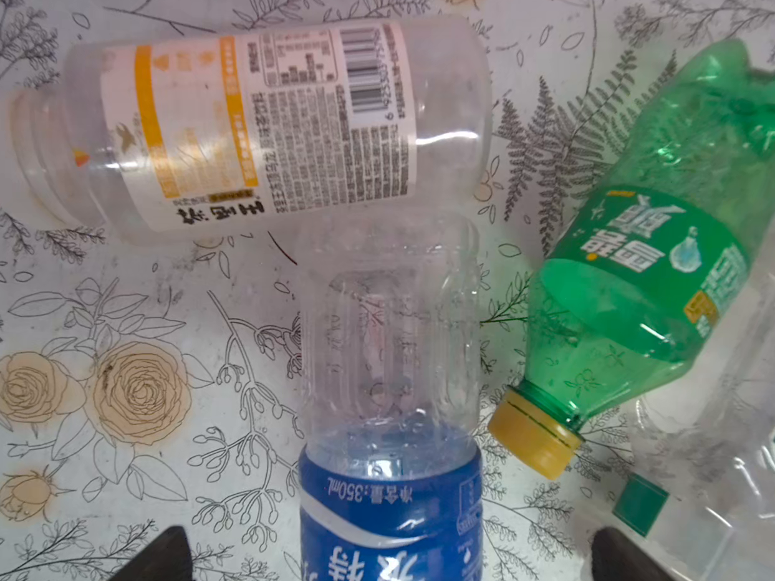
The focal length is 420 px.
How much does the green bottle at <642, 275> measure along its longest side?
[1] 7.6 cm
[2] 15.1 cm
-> [2] 15.1 cm
